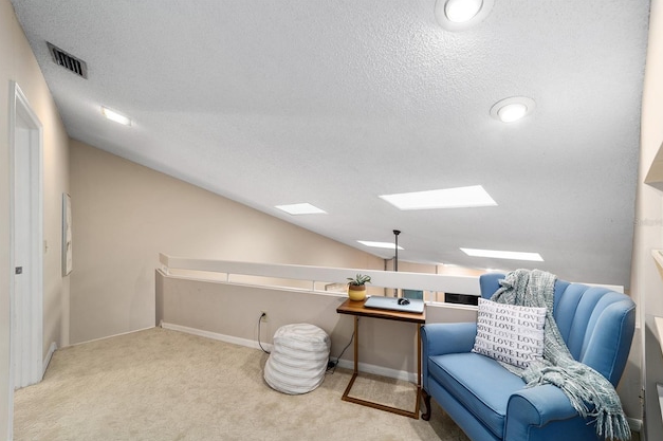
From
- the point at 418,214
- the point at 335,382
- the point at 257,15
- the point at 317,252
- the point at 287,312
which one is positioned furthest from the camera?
the point at 317,252

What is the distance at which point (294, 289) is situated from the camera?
2.85 meters

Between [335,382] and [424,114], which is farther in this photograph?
[335,382]

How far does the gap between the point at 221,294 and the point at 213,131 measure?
1.74 metres

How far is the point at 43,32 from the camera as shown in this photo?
1.89 m

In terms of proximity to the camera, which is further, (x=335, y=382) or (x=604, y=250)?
(x=604, y=250)

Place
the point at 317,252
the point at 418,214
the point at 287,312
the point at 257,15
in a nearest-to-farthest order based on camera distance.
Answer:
the point at 257,15 → the point at 287,312 → the point at 418,214 → the point at 317,252

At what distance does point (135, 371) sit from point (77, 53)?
2.53m

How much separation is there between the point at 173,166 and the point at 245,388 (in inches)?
125

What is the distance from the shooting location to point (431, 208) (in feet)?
11.1

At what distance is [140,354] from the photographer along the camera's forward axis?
292cm

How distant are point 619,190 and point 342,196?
7.98 feet

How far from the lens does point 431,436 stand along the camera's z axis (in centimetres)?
173

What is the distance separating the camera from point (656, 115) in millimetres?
1063

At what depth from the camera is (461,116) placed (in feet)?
5.61

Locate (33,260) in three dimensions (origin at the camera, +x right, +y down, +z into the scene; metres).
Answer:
(-2.31, 0.31, 2.27)

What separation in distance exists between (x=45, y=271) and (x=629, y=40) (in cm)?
411

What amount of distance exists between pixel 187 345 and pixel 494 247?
422 cm

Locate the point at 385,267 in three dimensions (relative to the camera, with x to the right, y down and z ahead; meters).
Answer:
(1.79, 1.55, 9.67)

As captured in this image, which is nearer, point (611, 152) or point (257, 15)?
point (257, 15)

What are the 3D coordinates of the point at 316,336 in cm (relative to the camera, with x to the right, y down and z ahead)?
(-12, 94, 235)

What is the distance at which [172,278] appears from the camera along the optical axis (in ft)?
12.0

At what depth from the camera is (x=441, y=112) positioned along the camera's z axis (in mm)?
1715
